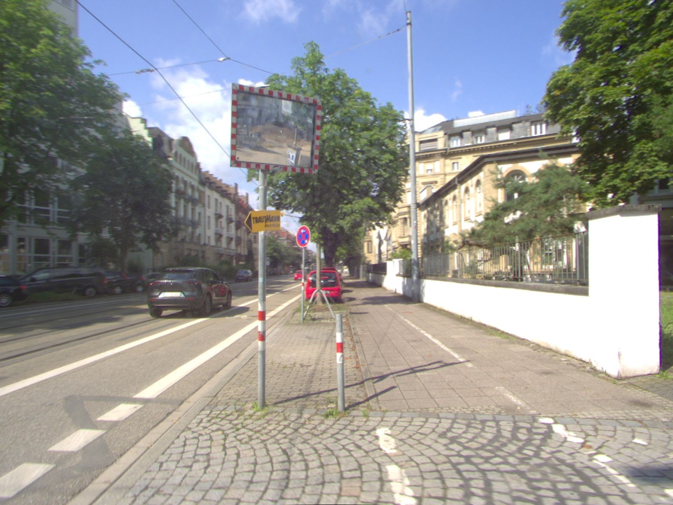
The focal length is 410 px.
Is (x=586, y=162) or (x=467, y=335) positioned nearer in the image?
(x=467, y=335)

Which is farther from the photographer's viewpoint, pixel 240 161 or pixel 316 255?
pixel 316 255

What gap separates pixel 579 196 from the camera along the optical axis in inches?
777

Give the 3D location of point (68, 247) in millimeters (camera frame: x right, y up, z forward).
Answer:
(-23663, 401, 36247)

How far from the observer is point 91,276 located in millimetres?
24751

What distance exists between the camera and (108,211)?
2980 centimetres

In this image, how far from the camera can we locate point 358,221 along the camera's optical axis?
85.8ft

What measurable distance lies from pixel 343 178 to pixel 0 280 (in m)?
15.9

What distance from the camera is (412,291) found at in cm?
1833

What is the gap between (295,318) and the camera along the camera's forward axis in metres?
12.1

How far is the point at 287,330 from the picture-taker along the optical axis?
382 inches

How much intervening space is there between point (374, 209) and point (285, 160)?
28070 mm

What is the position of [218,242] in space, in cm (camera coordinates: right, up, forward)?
(-2224, 184, 7764)

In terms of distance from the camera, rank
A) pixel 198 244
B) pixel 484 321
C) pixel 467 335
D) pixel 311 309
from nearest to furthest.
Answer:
pixel 467 335 < pixel 484 321 < pixel 311 309 < pixel 198 244

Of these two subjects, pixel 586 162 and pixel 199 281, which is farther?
pixel 586 162

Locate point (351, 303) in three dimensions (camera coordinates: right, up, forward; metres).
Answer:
(0.58, -1.94, 16.21)

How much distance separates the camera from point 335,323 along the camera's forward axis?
10802mm

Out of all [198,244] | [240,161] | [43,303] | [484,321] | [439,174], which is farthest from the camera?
[198,244]

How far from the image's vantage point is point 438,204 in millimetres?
38313

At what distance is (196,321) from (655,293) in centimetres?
980

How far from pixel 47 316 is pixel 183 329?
18.3ft

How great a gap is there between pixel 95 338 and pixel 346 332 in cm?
523

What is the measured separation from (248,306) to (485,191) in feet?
55.7
